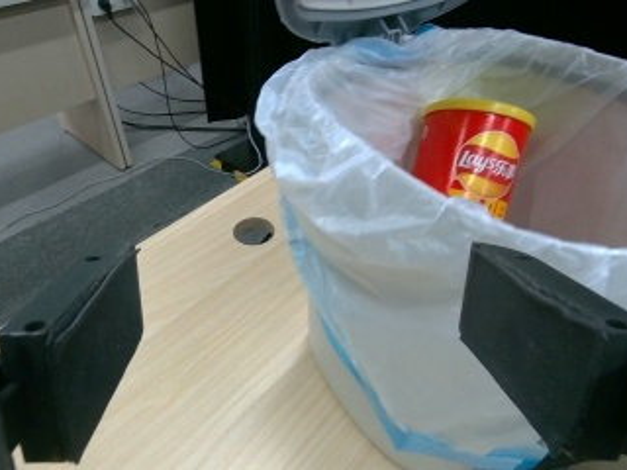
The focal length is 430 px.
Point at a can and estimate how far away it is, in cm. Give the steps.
Position in the image: (477, 130)
Edges: (423, 135), (518, 165)
Span in the image = sqrt((518 - 423)^2 + (165 - 135)^2) = 100 px
True span: about 5.5 cm
Distance from the camera = focal length * true span / span in the image = 430 * 5.5 / 100 = 23.6 cm
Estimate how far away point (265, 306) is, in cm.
42.6
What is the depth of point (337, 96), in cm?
25.9
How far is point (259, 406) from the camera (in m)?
0.350
